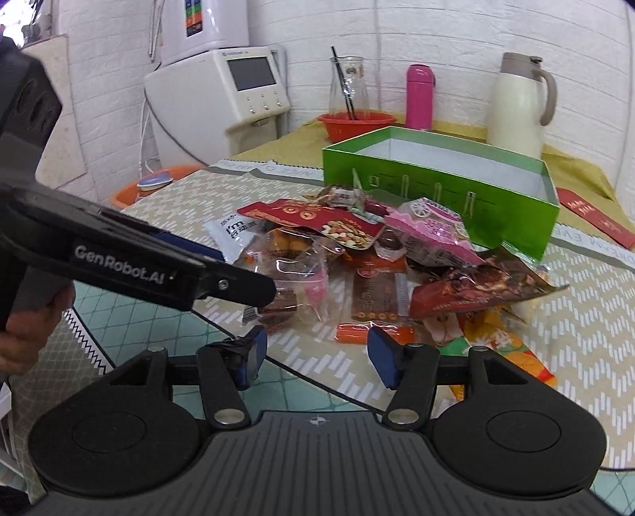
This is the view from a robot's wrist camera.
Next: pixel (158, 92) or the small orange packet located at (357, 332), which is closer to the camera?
The small orange packet located at (357, 332)
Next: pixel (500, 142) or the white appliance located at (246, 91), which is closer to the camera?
Pixel (500, 142)
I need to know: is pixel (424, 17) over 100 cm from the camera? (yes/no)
No
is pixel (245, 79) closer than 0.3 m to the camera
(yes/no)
No
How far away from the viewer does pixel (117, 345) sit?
18.9 cm
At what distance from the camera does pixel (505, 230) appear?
24.7 cm
